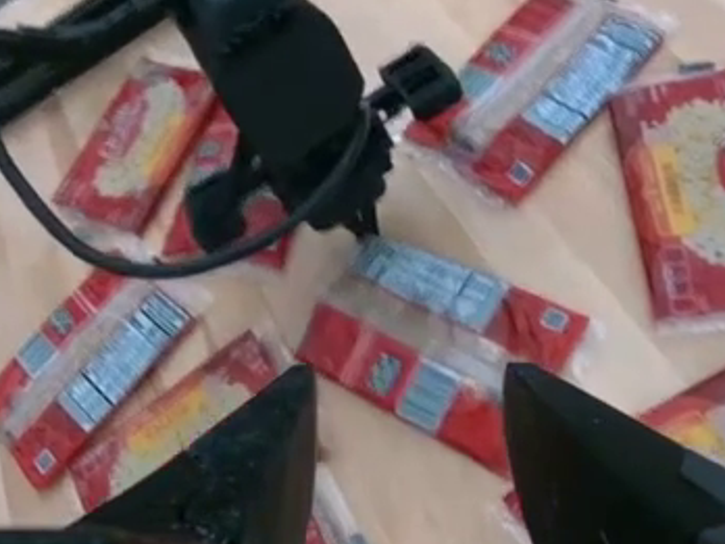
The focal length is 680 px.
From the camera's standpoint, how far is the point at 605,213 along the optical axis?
16.85 inches

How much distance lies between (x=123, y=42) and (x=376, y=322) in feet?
1.328

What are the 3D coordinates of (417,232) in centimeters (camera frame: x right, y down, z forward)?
(3.7, -2.7, 46.2)

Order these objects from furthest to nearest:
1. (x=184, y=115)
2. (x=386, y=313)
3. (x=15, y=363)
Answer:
1. (x=184, y=115)
2. (x=15, y=363)
3. (x=386, y=313)

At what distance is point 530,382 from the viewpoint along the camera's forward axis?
95 mm

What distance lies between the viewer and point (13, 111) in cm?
64.3

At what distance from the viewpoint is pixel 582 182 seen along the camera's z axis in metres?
0.442

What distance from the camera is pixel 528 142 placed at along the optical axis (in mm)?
450

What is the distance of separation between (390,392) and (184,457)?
0.348 m

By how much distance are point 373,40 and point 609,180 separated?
0.228 metres

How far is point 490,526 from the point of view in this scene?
0.369 m

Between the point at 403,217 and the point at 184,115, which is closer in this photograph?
the point at 403,217

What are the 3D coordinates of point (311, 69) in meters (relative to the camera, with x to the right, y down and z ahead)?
(-0.022, -0.084, 0.283)

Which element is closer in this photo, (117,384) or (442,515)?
(442,515)

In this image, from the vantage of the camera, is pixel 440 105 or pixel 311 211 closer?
pixel 311 211

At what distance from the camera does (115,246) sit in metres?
0.530

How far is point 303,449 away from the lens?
0.086 m

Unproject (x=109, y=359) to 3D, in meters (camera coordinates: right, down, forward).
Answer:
(-0.181, 0.062, 0.475)

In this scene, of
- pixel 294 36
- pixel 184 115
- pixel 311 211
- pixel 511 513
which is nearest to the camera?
pixel 294 36

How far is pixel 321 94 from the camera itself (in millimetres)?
291

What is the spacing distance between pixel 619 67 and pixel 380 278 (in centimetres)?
21.5

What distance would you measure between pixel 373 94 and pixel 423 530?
0.248m

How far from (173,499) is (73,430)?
44.6 cm
